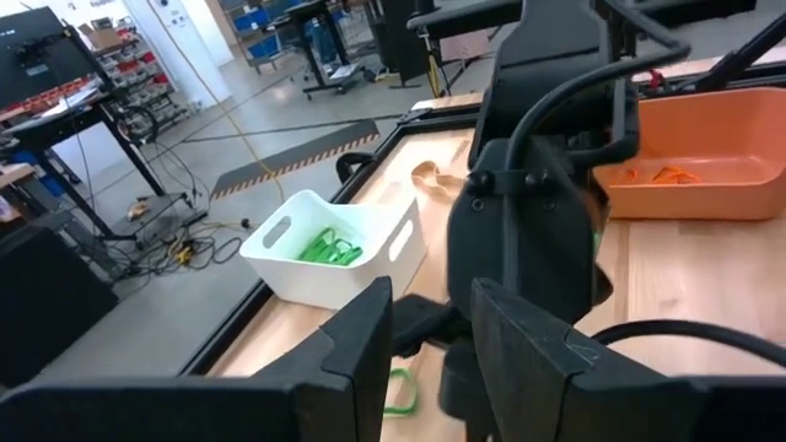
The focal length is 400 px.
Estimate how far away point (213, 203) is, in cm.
314.0
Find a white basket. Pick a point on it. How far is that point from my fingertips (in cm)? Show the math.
Where the fingertips would meet: at (433, 294), depth ≈ 11.0 cm
White basket: at (372, 220), depth ≈ 51.9 cm
Ahead = object depth - fingertip depth = 51.9 - 11.0 = 40.9 cm
Right of the fingertips ≈ -4.1 cm
Down from the fingertips ≈ -2.5 cm
Distance = √(ahead² + right² + down²) = √(40.9² + (-4.1)² + (-2.5)²) = 41.2 cm
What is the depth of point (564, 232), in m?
0.150
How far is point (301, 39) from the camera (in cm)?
422.6
